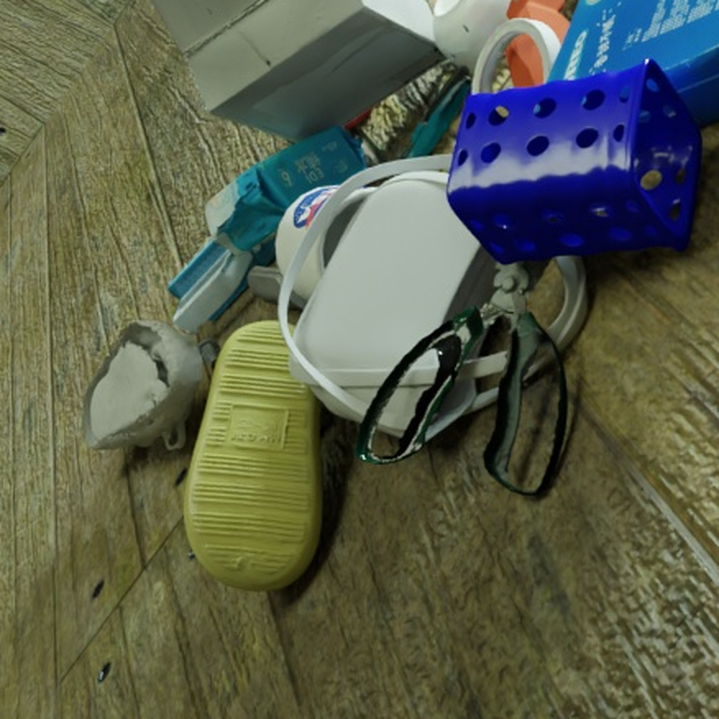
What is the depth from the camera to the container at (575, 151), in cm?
84.1
